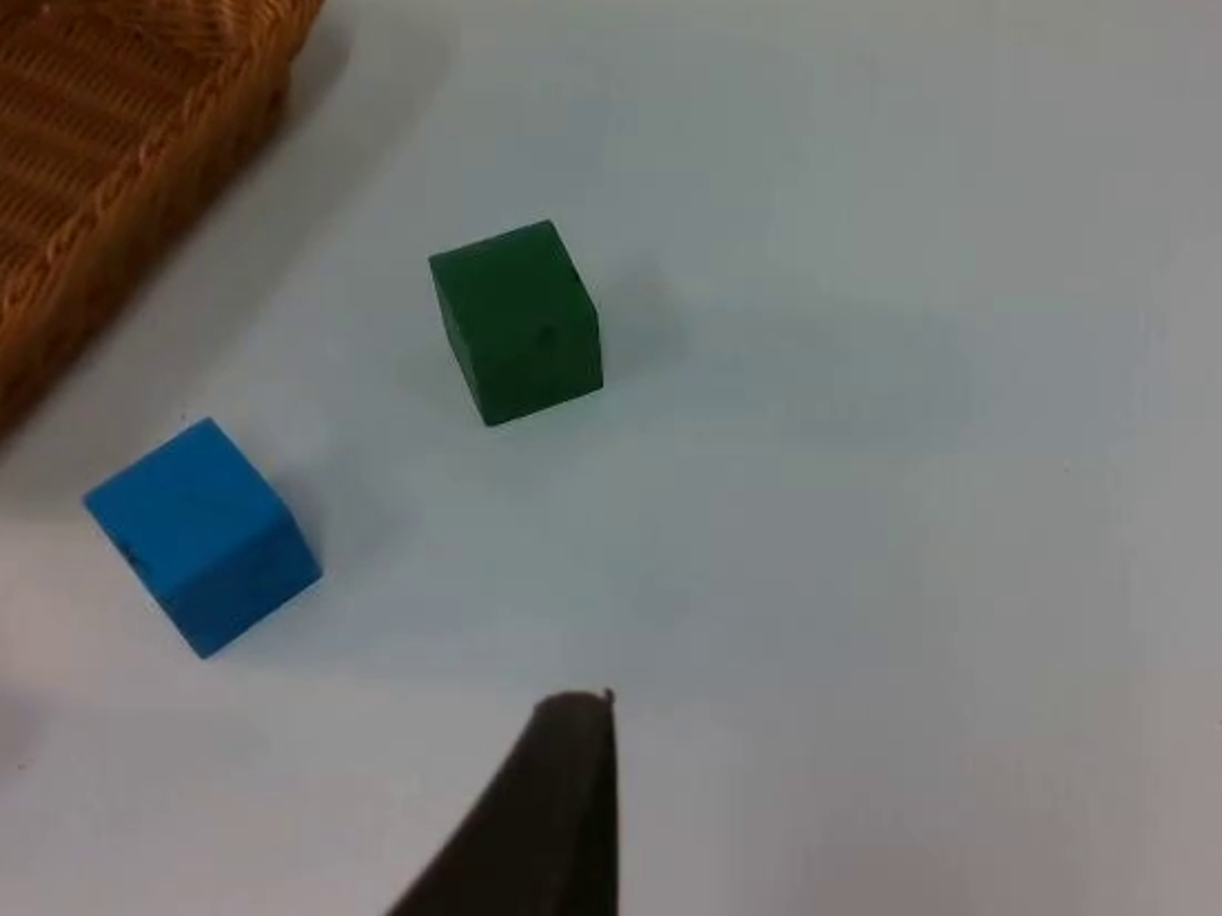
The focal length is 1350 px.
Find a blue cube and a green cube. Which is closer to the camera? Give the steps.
Blue cube: at (205, 531), depth ≈ 43.4 cm
Green cube: at (515, 320), depth ≈ 47.8 cm
Comparison: 43.4 < 47.8
Closer: blue cube
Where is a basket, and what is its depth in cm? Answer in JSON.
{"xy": [96, 231], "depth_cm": 48.6}
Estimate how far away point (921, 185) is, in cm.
57.6
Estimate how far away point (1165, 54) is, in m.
0.618
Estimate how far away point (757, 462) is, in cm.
50.1
